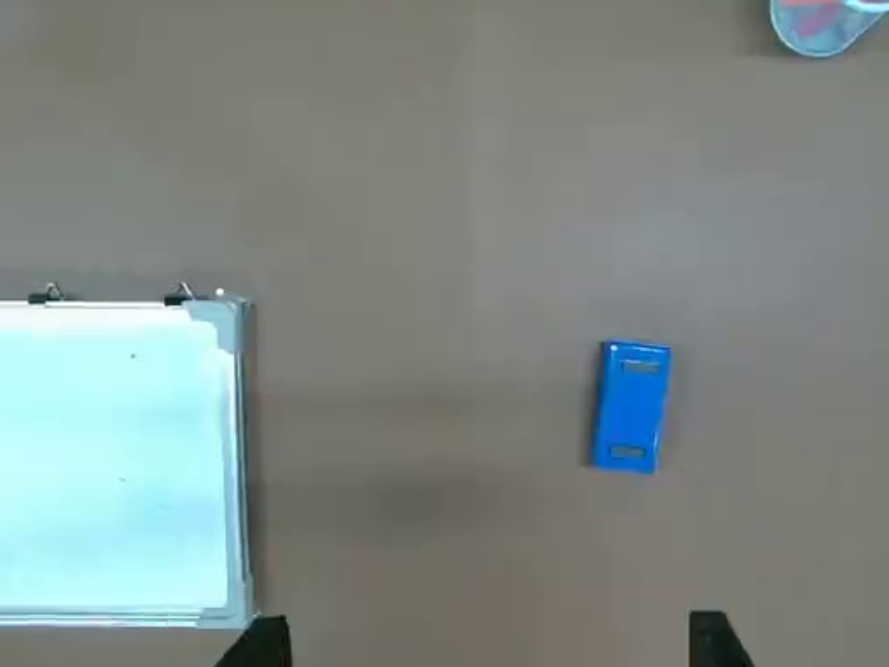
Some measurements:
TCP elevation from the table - 446 millimetres
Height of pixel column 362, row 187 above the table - 0 millimetres
